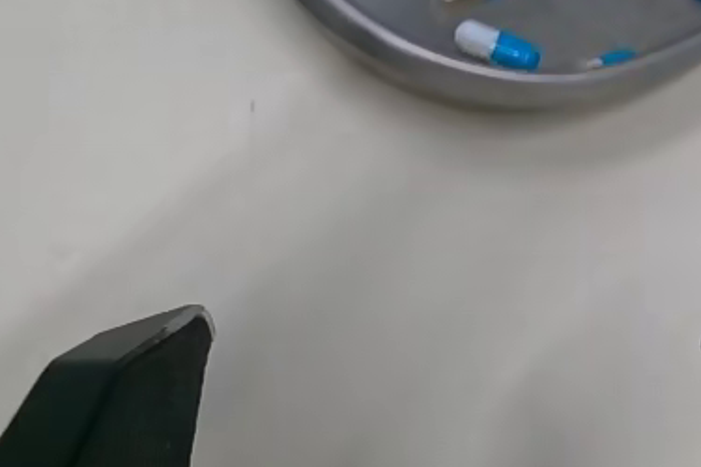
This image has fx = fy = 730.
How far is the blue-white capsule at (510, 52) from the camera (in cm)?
16.6
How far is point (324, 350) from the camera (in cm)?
15.2
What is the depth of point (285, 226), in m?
0.158
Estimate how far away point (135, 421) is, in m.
0.073
